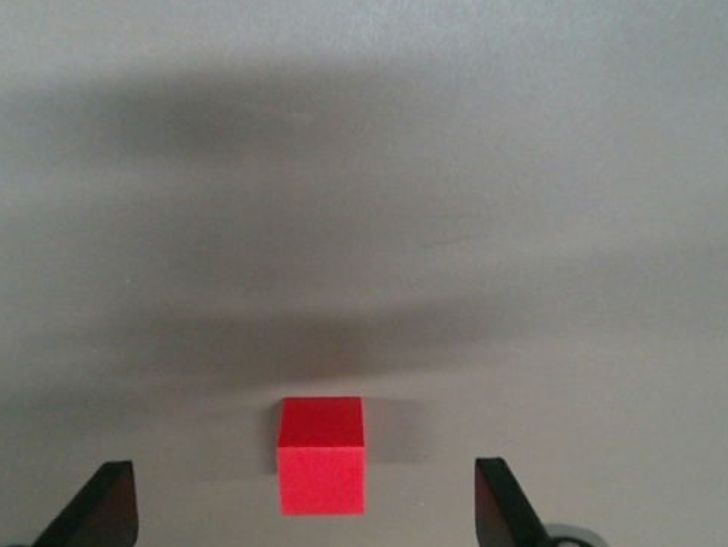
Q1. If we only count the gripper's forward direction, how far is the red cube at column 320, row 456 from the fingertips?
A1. approx. 6.2 cm

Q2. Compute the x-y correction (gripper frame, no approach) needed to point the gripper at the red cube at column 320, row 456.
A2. right 0.2 cm, down 2.6 cm

